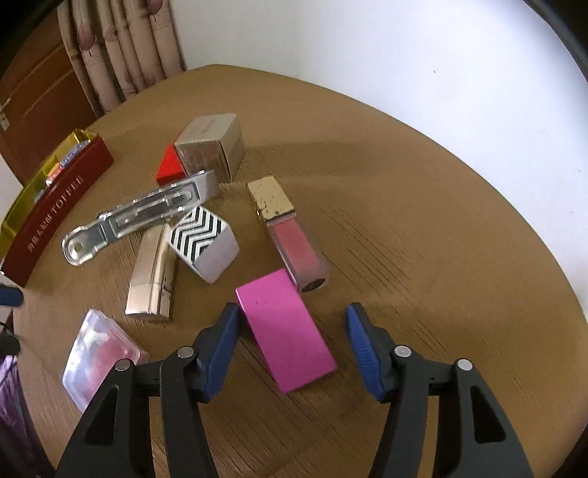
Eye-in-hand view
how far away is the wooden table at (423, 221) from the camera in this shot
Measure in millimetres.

161

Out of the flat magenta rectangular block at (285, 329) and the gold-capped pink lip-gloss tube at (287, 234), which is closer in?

flat magenta rectangular block

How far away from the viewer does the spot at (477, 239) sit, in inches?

5.9

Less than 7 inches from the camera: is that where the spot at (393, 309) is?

yes

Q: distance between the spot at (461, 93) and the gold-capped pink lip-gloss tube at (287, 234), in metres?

0.248

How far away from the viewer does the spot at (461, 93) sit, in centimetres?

15.7

